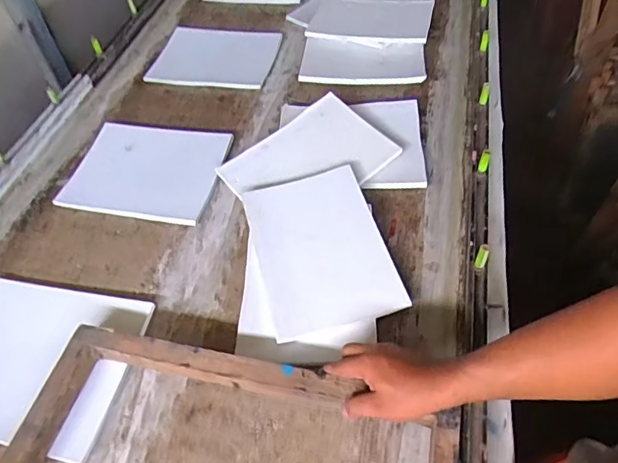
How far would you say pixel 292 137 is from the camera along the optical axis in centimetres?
85.9

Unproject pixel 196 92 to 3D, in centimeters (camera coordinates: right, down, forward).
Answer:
(-23.5, -29.0, 102.3)

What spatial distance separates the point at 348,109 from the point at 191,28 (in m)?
0.507

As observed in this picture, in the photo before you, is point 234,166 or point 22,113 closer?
point 234,166

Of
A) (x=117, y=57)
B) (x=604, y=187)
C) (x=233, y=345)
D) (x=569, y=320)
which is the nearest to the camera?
(x=569, y=320)

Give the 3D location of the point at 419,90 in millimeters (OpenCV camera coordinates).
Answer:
(220, -281, 975)

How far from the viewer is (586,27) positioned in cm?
133.2

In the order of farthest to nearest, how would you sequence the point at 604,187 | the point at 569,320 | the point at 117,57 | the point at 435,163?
the point at 604,187, the point at 117,57, the point at 435,163, the point at 569,320

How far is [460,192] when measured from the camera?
80.4cm

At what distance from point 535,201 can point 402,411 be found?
133.9cm

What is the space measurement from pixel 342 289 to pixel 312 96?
48.3 cm

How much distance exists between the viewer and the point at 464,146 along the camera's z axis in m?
0.845

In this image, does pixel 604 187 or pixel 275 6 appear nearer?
pixel 275 6

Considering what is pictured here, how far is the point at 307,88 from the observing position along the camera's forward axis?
1008mm

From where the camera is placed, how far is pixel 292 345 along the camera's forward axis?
65.8cm

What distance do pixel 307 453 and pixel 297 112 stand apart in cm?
60.9

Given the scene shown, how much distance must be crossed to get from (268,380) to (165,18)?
3.197 ft

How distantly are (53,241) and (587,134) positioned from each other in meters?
1.383

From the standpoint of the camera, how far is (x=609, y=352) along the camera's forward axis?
1.377 ft

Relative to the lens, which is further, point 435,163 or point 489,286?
point 435,163

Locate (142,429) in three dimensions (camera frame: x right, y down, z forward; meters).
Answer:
(-0.210, 0.249, 0.615)

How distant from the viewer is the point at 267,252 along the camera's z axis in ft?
2.401

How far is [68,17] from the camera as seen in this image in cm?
139.5
